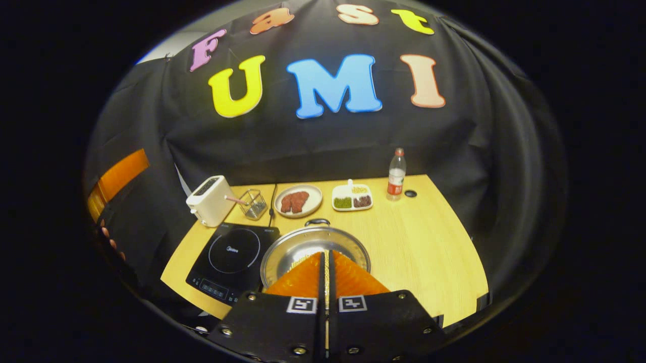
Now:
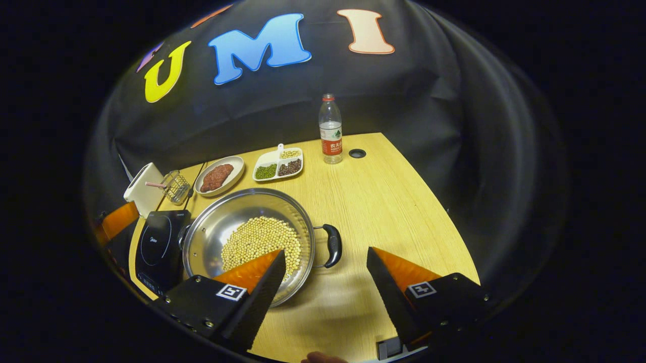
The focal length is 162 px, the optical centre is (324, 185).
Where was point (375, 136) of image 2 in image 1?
[422, 178]
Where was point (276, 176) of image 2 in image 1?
[352, 207]
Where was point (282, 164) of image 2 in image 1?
[354, 198]
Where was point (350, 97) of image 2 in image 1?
[409, 146]
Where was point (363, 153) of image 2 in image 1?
[415, 193]
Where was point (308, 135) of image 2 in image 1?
[372, 174]
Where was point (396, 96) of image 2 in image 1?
[442, 145]
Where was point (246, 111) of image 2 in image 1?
[325, 148]
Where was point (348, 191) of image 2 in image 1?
[406, 223]
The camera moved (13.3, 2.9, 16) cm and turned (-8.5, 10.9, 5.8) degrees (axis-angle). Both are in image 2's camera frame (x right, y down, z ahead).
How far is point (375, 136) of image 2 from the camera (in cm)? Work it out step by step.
Match in image 1: (422, 178)
Lens distortion: too large to triangulate
Depth by eye ~ 57.7 cm
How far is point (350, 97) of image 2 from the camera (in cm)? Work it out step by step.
Match in image 1: (409, 146)
Lens distortion: too large to triangulate
Depth by eye ~ 47.6 cm
